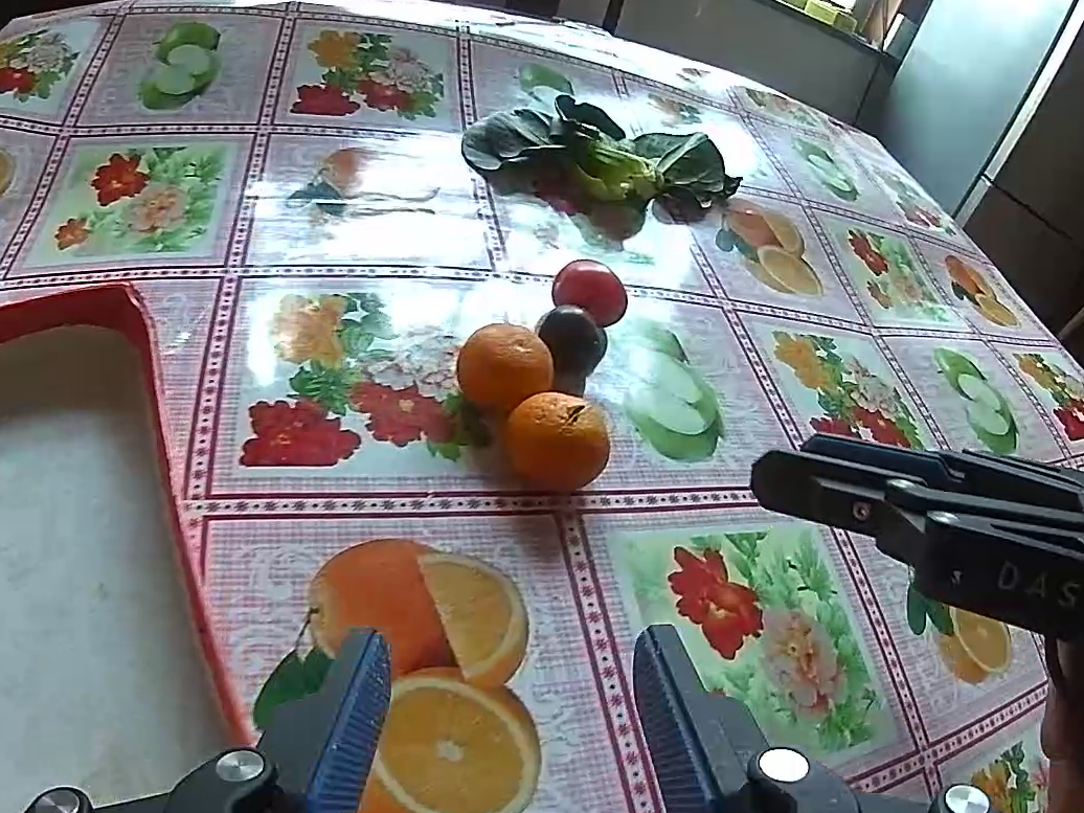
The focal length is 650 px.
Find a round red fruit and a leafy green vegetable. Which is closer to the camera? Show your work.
Round red fruit: pixel (589, 292), depth ≈ 26.4 cm
Leafy green vegetable: pixel (605, 156), depth ≈ 33.4 cm
Compare the depths: 26.4 < 33.4
Closer: round red fruit
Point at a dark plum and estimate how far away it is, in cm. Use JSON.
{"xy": [571, 341], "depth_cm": 25.2}
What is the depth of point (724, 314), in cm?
32.0
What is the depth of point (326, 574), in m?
0.187
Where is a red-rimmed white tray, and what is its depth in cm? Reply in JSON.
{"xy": [165, 438], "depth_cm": 16.4}
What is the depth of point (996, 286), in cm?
45.5
